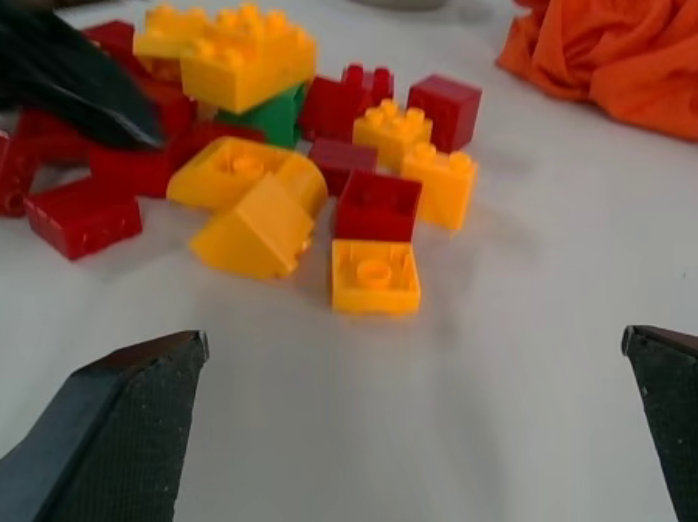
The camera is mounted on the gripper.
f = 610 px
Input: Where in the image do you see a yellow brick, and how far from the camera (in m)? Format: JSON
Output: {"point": [248, 58], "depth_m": 0.276}
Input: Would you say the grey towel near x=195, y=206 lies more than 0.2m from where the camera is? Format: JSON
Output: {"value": null}
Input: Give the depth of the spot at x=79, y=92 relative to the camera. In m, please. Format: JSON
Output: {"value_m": 0.242}
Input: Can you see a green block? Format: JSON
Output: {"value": true}
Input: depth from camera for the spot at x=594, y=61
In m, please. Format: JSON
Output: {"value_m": 0.396}
